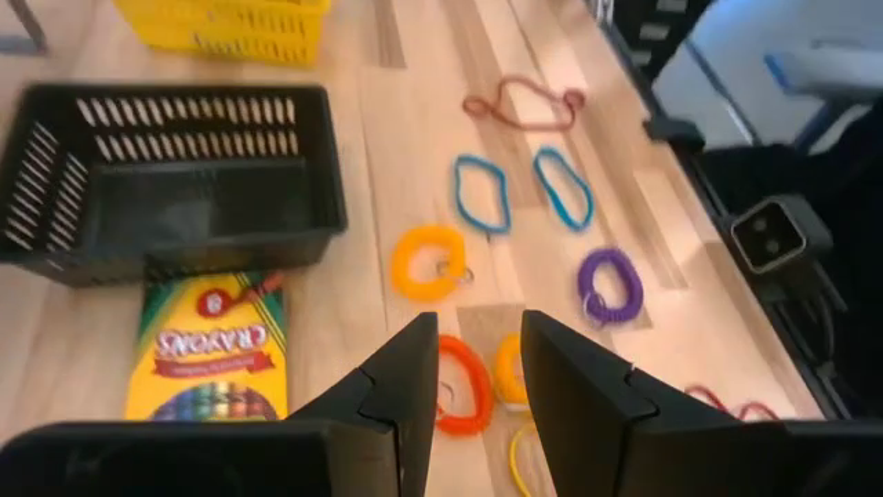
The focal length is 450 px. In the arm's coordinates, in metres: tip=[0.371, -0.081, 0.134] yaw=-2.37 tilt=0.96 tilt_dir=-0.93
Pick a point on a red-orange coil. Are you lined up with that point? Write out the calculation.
Red-orange coil: pixel (462, 384)
Where the gripper would land, going straight down: (416, 449)
Offset right in the picture ~ 0.026 m
Offset up in the picture ~ 0.035 m
Picture right, in the arm's axes = (cos(yaw), sin(yaw)) = (cos(-2.37), sin(-2.37)) = (-0.717, -0.697)
Picture up, in the arm's axes = (-sin(yaw), cos(yaw)) = (0.697, -0.717)
Move = offset right * picture right + offset up * picture up = 0.026 * (-0.717, -0.697) + 0.035 * (0.697, -0.717) = (0.006, -0.043) m
New position = tip + move = (0.371, -0.081) + (0.006, -0.043) = (0.377, -0.124) m
Distance to move = sqrt(0.006**2 + (-0.043)**2) = 0.043 m
Lined up (within 0.02 m)? 0.043 >= 0.02, so no
